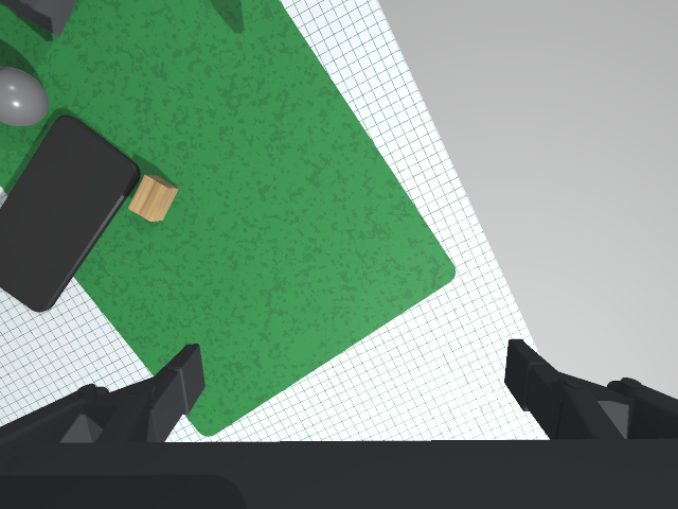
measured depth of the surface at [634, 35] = 894 millimetres
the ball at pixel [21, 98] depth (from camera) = 259 millimetres
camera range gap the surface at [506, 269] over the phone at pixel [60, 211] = 694 millimetres
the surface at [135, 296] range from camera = 312 millimetres
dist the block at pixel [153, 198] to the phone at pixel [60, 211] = 81 millimetres
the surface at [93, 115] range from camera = 291 millimetres
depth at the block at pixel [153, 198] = 281 millimetres
